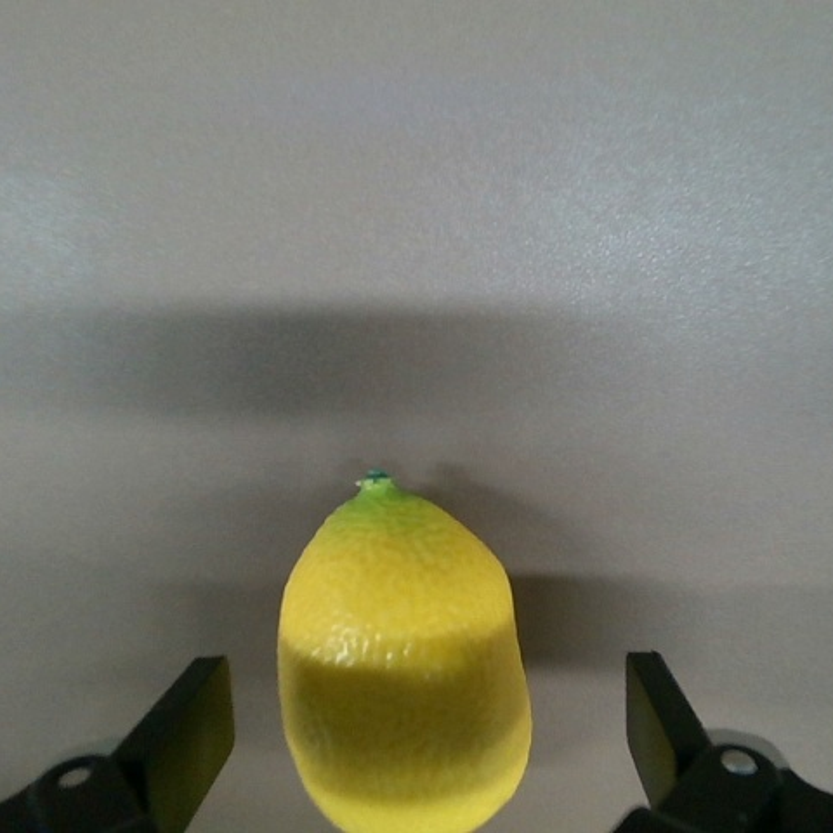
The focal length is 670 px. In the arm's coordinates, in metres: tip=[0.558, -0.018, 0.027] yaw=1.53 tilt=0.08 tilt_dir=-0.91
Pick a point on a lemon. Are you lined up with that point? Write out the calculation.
Lemon: at (406, 712)
Spot straight below the gripper: (430, 663)
Gap right in the image ≈ -0.003 m
Gap up in the image ≈ 0.000 m
Image right, in the arm's axes = (cos(yaw), sin(yaw)) = (cos(1.53), sin(1.53)) = (0.041, 0.999)
Image up, in the arm's axes = (-sin(yaw), cos(yaw)) = (-0.999, 0.041)
Move = gap right * image right + gap up * image up = -0.003 * (0.041, 0.999) + 0.000 * (-0.999, 0.041) = (0.000, -0.003) m
New position = tip + move = (0.558, -0.018) + (0.000, -0.003) = (0.558, -0.021) m
Length of the move = sqrt(0.000^2 + (-0.003)^2) = 0.003 m
Lined up (within 0.02 m)? 0.003 < 0.02, so yes
